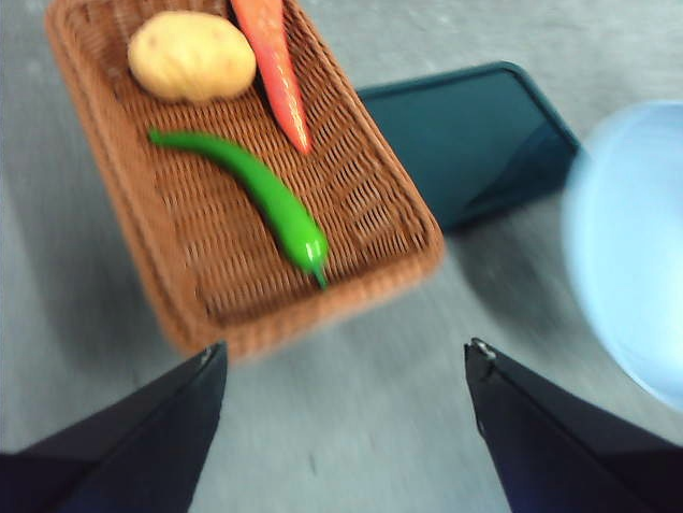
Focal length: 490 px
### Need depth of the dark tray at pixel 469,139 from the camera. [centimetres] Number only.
48.0

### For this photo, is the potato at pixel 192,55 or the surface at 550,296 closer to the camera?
potato at pixel 192,55

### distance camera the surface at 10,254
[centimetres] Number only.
32.5

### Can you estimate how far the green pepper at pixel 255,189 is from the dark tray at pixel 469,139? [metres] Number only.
0.236

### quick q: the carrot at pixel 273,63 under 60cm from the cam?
Yes

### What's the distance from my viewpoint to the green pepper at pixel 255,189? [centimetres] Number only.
35.6

